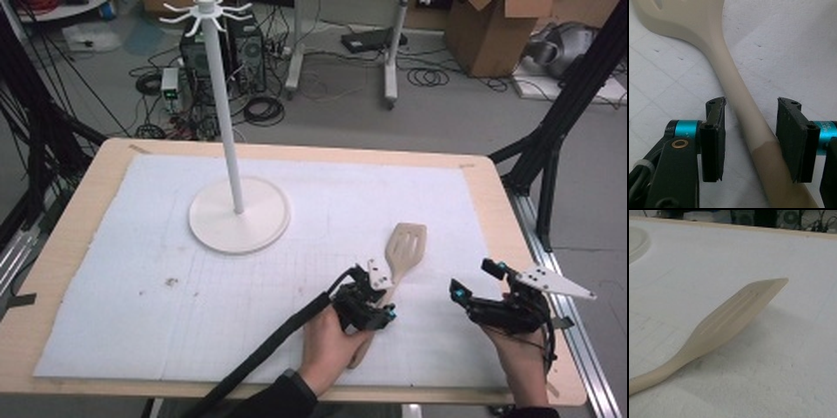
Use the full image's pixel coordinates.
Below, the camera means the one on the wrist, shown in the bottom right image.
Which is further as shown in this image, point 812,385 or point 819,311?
point 819,311

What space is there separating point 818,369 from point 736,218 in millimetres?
1699

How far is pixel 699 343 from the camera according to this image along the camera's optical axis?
210 millimetres

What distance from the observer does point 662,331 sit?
0.27 metres

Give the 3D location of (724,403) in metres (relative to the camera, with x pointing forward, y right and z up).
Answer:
(0.193, -0.006, -0.063)

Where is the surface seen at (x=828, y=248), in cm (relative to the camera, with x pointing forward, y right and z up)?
(38.7, 12.9, 8.8)

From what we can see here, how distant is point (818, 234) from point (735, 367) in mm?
293

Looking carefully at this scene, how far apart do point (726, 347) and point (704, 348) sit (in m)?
0.04

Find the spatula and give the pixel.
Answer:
[736,316]

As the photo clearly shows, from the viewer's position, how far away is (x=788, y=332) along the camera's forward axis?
0.25 metres

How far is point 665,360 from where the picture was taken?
23.4 centimetres

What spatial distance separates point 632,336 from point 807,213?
260.9 cm

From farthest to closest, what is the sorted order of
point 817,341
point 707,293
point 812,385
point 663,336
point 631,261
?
1. point 631,261
2. point 707,293
3. point 663,336
4. point 817,341
5. point 812,385

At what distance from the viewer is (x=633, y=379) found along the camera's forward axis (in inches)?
8.23

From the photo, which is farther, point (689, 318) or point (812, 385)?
point (689, 318)

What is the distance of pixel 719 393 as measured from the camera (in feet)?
0.66

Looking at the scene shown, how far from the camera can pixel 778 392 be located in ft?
0.65

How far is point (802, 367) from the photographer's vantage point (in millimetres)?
215
